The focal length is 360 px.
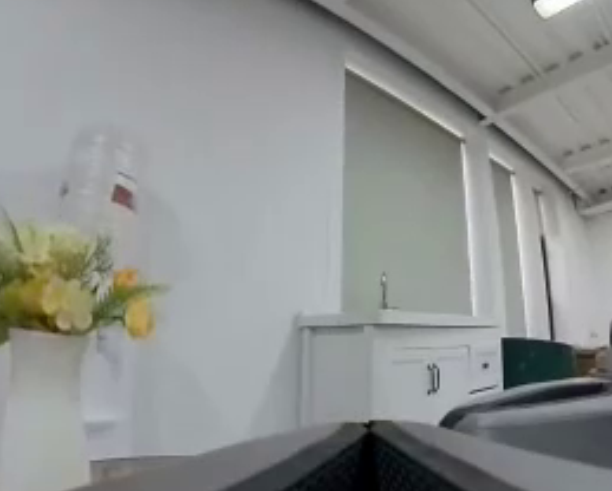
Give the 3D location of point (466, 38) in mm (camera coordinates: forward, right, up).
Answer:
(2423, 1246, 1688)

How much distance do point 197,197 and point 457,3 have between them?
225.6 cm

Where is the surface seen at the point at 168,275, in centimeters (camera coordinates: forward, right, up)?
(141.2, -55.0, -11.8)

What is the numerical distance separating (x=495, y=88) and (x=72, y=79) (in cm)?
330.4

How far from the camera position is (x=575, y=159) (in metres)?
3.712

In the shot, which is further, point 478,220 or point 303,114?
point 478,220

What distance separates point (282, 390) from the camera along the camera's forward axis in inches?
61.35

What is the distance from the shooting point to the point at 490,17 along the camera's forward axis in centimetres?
216.6

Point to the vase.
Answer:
(43, 416)

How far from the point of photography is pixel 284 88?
1932mm

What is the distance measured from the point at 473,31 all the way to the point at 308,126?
1.669m

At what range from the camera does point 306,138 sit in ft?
6.390

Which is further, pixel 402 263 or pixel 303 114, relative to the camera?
pixel 402 263

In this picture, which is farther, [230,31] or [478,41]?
[478,41]

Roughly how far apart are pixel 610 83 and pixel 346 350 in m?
3.604

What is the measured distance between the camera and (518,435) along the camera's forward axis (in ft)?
0.336

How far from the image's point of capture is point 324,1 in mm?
2045

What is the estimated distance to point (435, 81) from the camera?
2.904 meters
